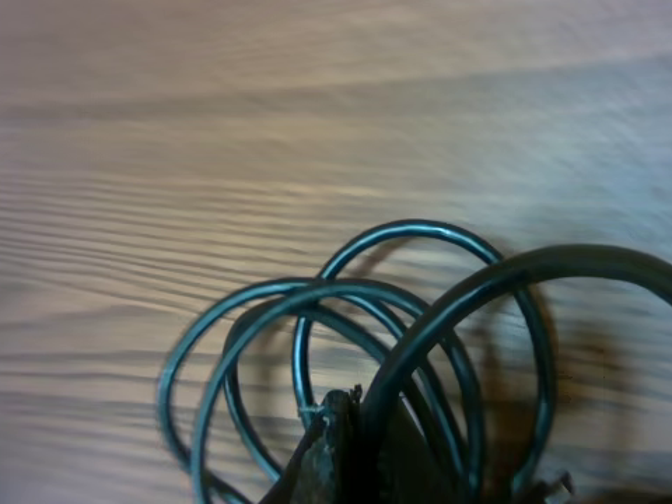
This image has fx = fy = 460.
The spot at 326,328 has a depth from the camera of 15.7 centimetres.
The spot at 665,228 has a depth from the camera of 11.3 centimetres.
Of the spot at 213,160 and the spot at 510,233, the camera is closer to the spot at 510,233.
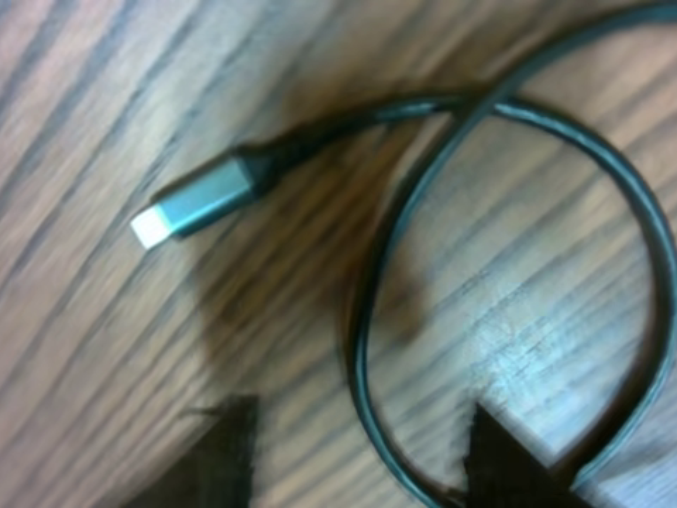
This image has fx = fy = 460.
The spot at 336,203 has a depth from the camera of 10.1 centimetres.
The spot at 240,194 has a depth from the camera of 9.9 centimetres.
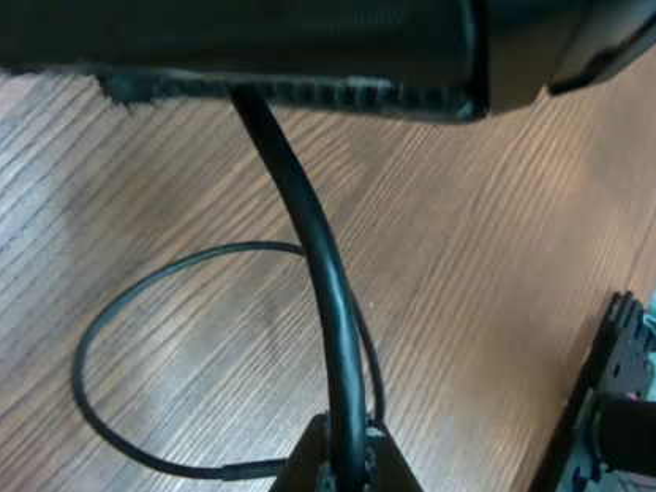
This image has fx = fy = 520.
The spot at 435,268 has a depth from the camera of 42.3 centimetres.
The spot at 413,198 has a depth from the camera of 42.3 centimetres.
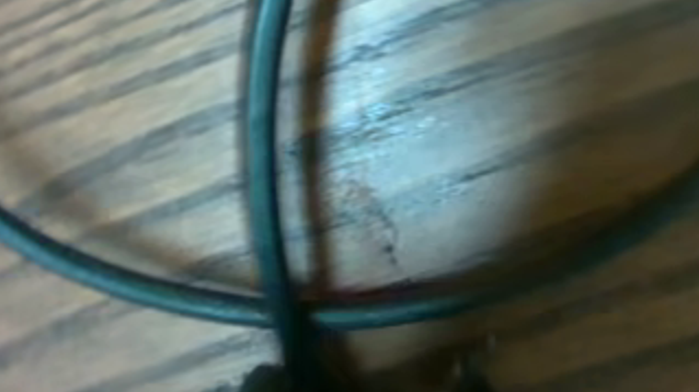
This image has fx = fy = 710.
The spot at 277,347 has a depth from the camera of 10.3 centimetres.
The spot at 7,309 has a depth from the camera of 11.3 centimetres.
